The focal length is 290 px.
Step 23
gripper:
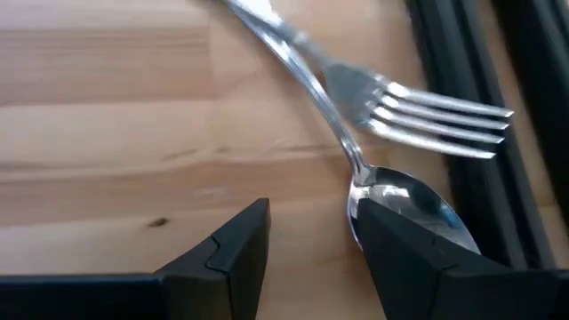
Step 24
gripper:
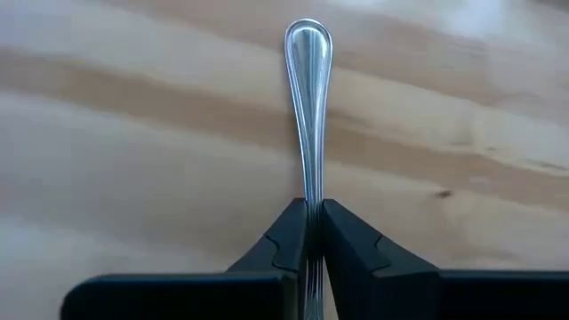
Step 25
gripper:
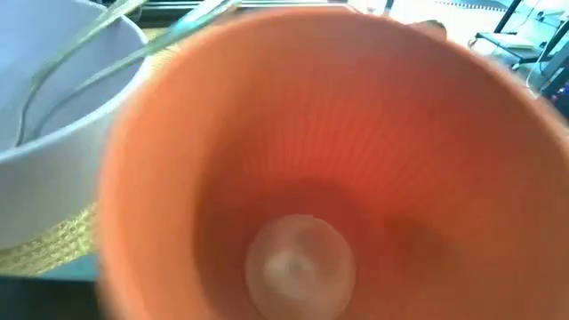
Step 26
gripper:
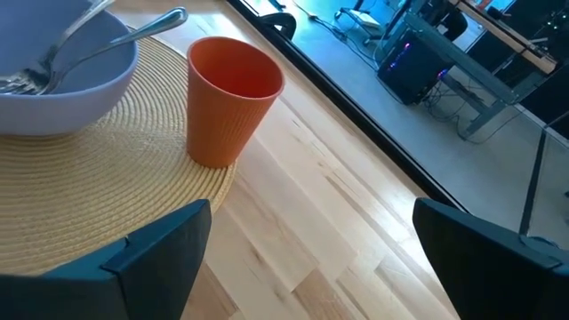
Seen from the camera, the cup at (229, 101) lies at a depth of 216 millimeters.
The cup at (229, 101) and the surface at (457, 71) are 3277 millimeters apart.
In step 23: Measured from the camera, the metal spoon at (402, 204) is 111 millimeters away.
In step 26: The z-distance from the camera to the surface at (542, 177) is 2995 millimeters.
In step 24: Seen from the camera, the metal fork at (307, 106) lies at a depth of 116 millimeters.
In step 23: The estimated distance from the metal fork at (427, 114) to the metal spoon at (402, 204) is 39 millimeters.
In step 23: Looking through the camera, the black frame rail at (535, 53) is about 132 millimeters away.
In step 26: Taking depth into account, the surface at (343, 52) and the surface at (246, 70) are 2906 millimeters apart.
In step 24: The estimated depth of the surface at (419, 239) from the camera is 120 millimeters.
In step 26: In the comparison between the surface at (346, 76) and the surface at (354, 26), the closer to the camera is the surface at (346, 76).
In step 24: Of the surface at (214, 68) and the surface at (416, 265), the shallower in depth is the surface at (416, 265).
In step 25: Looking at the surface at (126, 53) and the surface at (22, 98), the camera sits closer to the surface at (126, 53).
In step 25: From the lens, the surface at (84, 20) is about 160 millimeters away.
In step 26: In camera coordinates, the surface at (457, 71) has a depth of 2869 millimeters.
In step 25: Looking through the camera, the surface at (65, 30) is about 163 millimeters away.
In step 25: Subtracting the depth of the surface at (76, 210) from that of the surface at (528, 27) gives 2800 millimeters.
